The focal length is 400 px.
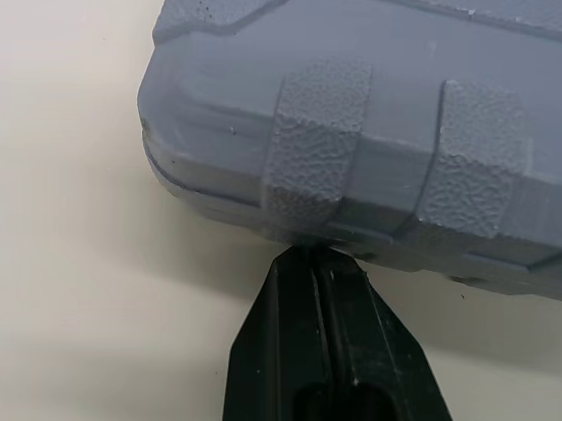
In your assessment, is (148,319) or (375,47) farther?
(148,319)

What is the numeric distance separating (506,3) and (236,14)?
0.140 ft

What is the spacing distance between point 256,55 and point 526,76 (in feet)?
0.14

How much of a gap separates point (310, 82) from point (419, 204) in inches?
0.95

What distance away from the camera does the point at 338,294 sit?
0.229ft

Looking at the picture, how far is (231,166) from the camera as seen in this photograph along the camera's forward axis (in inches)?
2.42

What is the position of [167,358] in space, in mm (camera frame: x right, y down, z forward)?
(-26, 34, 90)

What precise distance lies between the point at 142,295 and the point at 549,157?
85 millimetres

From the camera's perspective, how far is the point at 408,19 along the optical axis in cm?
6.3

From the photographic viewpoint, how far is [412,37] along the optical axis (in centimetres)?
6.2

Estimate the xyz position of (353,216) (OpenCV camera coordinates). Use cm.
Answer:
(1.1, 0.1, 6.4)

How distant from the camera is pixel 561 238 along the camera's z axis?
0.199 ft

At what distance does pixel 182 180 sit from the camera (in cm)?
6.8

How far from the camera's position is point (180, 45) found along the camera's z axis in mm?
62

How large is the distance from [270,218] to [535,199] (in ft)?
0.14

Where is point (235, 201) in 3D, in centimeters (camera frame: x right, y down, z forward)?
(-0.8, -0.1, 7.0)

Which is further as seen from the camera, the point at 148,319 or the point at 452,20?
the point at 148,319

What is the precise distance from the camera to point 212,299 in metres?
0.09

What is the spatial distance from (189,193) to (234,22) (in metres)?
0.03

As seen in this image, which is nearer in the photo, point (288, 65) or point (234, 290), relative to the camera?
point (288, 65)

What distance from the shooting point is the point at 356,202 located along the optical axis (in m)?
0.06
